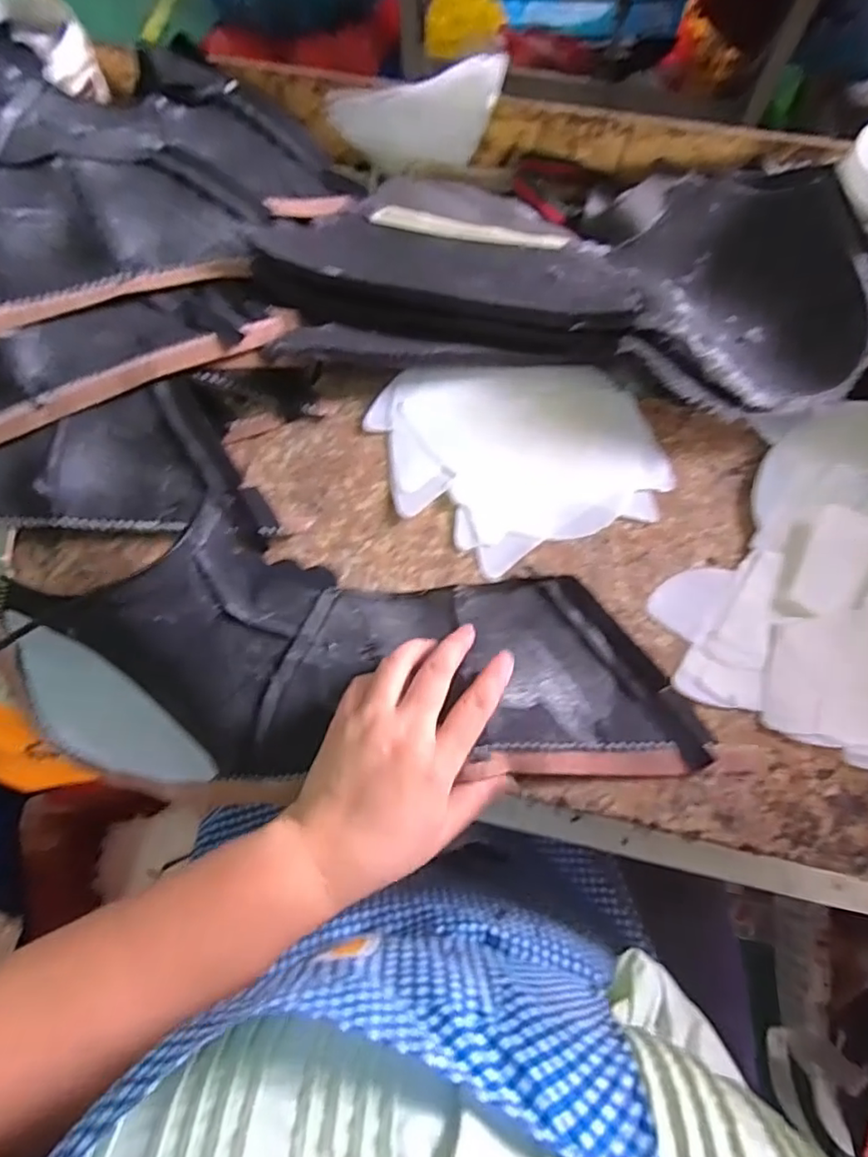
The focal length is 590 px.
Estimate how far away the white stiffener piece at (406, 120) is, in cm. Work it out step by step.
Opposite edges: (326, 112), (508, 65)
Real span ≈ 15.9 cm
Apparent span = √((508 - 326)² + (112 - 65)²) = 188 px
Distance from the camera = focal length · real span / apparent span = 590 · 15.9 / 188 = 49.9 cm
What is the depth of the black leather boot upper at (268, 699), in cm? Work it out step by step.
Opposite edges: (17, 669), (652, 660)
Real span ≈ 37.5 cm
Apparent span = √((652 - 17)² + (669 - 660)²) = 635 px
Distance from the camera = focal length · real span / apparent span = 590 · 37.5 / 635 = 34.8 cm
